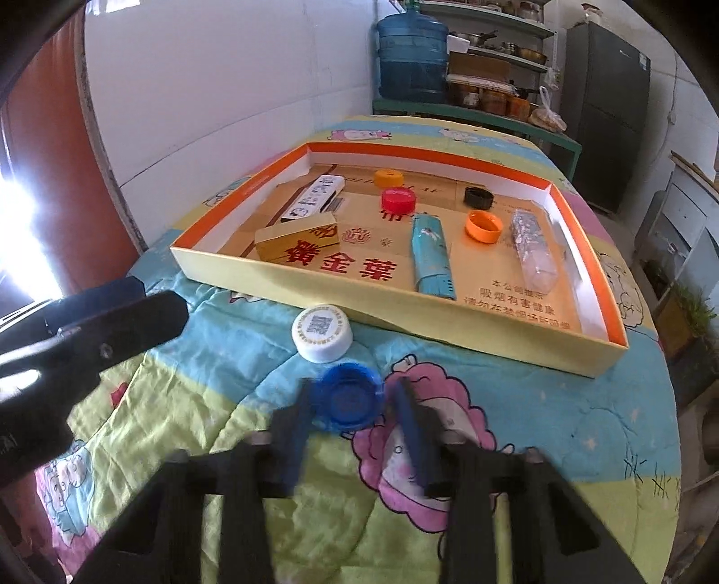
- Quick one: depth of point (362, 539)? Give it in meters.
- Close to 0.084 m.
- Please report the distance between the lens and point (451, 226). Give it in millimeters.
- Roughly 205 mm from the viewpoint.
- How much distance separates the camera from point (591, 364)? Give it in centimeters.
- I'd estimate 11.0 cm.
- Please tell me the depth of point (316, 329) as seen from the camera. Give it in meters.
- Somewhere near 0.137 m.
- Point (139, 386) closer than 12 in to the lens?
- yes
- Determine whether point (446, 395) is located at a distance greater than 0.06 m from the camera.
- yes
